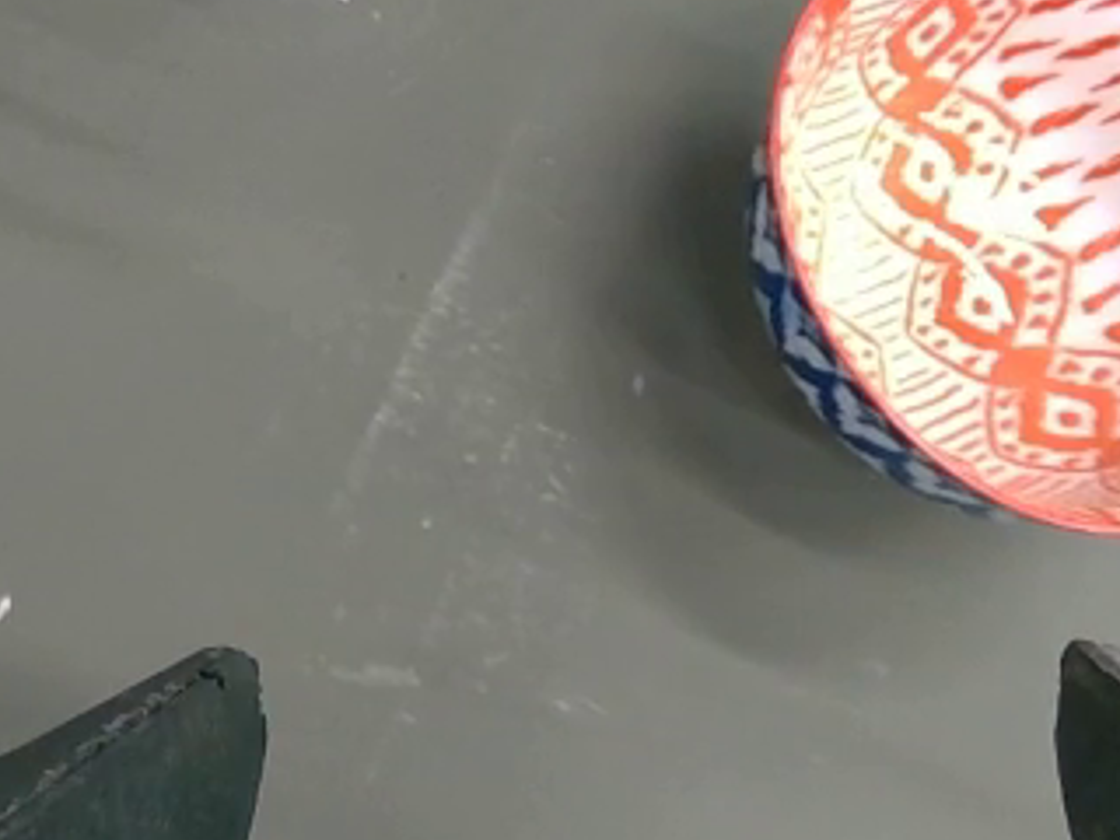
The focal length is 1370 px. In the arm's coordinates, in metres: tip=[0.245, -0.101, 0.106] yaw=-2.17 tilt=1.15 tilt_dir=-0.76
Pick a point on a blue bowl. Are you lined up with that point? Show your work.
Blue bowl: at (873, 435)
Spot straight below the gripper: (473, 750)
Offset right in the image: about 0.058 m
Offset up in the image: about 0.050 m
Image right, in the arm's axes = (cos(yaw), sin(yaw)) = (cos(-2.17), sin(-2.17)) = (-0.564, -0.826)
Image up, in the arm's axes = (-sin(yaw), cos(yaw)) = (0.826, -0.564)
Move = offset right * image right + offset up * image up = 0.058 * (-0.564, -0.826) + 0.050 * (0.826, -0.564) = (0.009, -0.076) m
Goal = tip + move = (0.245, -0.101) + (0.009, -0.076) = (0.254, -0.177) m
Distance to move = sqrt(0.009^2 + (-0.076)^2) = 0.077 m
Lined up (within 0.02 m)? 0.077 >= 0.02, so no
